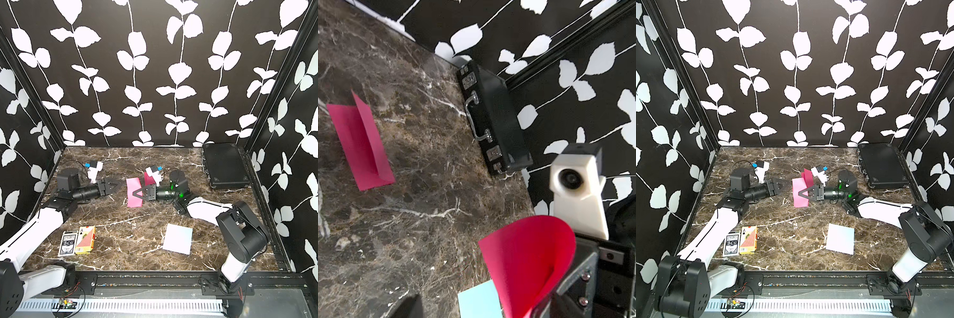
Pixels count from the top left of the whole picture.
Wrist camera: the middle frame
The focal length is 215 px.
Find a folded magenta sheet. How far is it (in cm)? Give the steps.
Pixel: (359, 147)
Edge pixels: (342, 148), (379, 134)
Apparent size = √((379 − 342)² + (148 − 134)²) = 40 px
True size ≈ 5.5 cm
Depth = focal length × true size ÷ apparent size = 215 × 5.5 ÷ 40 = 29.6 cm
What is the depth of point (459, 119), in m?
0.542
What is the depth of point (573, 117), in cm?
75.3
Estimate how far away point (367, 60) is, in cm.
36.0
